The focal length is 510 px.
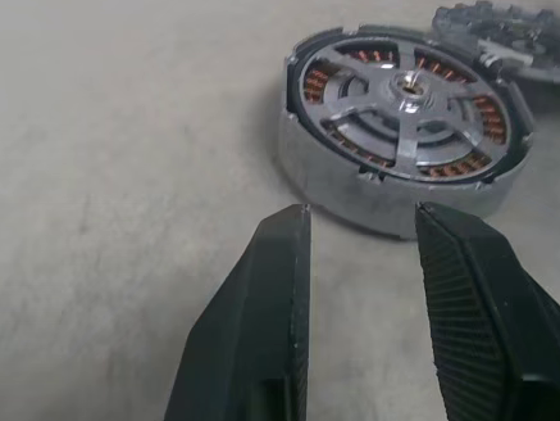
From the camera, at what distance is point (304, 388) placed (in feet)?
0.245

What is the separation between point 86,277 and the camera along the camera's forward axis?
0.448 feet

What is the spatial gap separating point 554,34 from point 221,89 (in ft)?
0.445

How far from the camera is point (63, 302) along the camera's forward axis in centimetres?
13.1

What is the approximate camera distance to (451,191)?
0.471ft

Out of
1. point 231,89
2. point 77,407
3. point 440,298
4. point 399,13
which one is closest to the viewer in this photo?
point 440,298

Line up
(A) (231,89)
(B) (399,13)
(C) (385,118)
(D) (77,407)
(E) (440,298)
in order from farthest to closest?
1. (B) (399,13)
2. (A) (231,89)
3. (C) (385,118)
4. (D) (77,407)
5. (E) (440,298)

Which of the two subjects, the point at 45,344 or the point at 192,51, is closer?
the point at 45,344

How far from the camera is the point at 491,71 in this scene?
7.11 inches

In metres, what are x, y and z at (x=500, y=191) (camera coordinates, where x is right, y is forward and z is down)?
(0.068, 0.154, -0.006)

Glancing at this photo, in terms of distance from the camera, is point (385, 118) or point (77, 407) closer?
point (77, 407)

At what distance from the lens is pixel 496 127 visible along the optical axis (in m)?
0.164

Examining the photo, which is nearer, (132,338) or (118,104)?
(132,338)

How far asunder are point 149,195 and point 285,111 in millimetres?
49

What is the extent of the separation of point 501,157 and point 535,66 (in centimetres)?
5.1

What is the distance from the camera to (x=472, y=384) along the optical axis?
0.226 ft

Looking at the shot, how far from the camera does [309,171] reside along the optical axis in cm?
15.6

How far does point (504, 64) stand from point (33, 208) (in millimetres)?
167

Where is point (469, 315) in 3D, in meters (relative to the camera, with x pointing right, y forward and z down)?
(0.026, 0.069, 0.014)

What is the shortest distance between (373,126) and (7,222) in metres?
0.111

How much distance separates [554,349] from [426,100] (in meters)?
0.118

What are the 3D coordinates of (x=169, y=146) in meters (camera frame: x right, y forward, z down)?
(-0.037, 0.172, -0.022)

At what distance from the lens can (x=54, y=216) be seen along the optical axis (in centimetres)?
14.9
